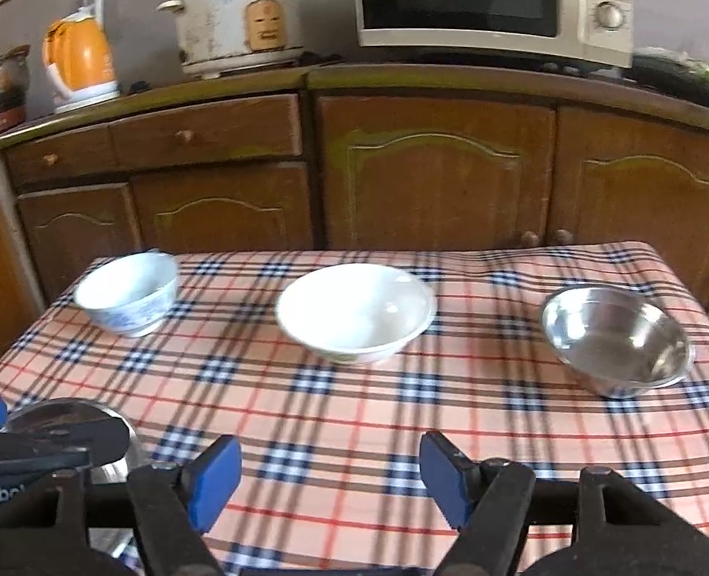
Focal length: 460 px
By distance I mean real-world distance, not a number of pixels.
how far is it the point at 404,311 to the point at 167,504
40.5 centimeters
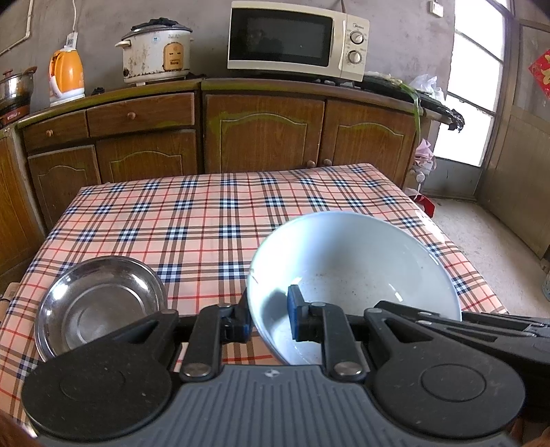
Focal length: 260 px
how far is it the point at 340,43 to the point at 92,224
87.9 centimeters
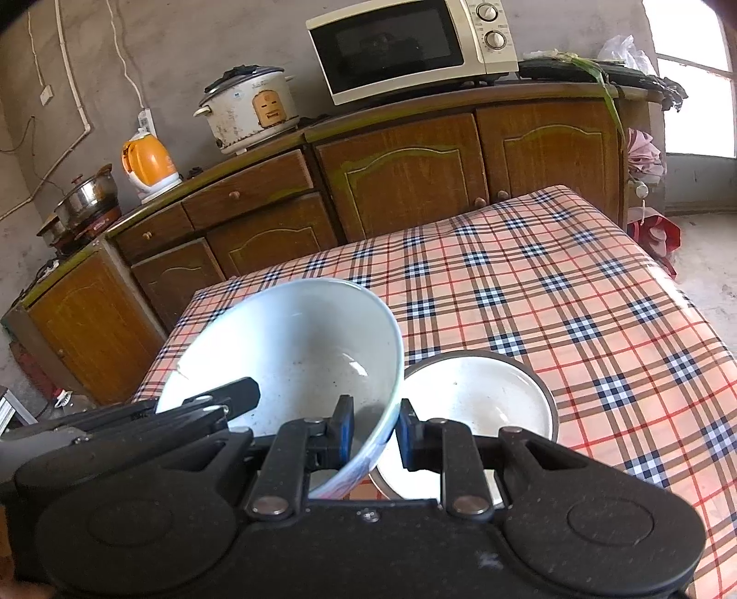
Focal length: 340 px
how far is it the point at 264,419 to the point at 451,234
53.1 centimeters
